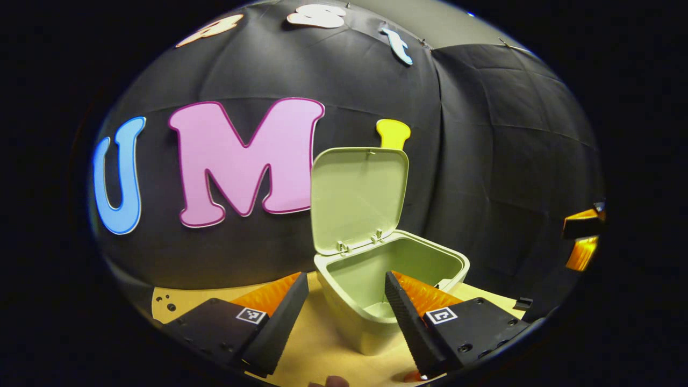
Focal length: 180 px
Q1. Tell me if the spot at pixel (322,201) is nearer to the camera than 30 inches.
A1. yes

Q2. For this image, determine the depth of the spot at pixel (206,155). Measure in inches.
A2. 10.5 inches

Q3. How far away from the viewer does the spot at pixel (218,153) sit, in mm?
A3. 282 millimetres

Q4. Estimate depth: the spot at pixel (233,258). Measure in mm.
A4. 376 millimetres

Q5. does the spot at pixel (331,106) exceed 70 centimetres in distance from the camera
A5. no

